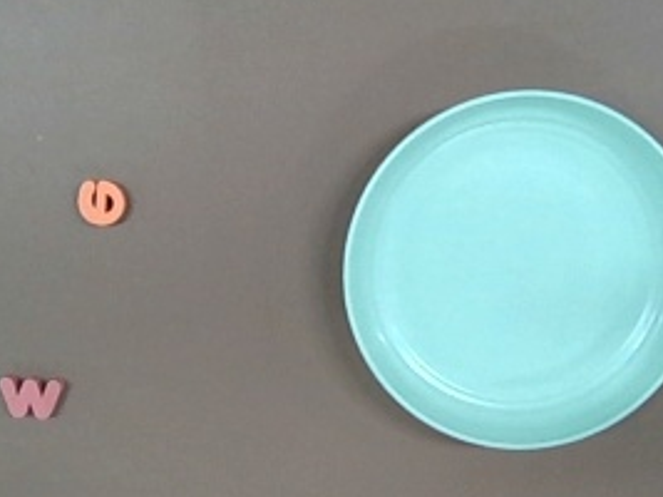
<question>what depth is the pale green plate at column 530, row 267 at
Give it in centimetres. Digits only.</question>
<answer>53.9</answer>
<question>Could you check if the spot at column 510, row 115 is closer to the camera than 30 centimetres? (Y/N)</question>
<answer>N</answer>
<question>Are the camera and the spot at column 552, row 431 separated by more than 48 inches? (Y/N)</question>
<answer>N</answer>
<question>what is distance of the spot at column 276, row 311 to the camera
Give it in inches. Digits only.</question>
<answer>21.7</answer>
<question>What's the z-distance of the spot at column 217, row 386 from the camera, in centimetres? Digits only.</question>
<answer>55.8</answer>
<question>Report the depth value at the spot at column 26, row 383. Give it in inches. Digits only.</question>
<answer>21.9</answer>
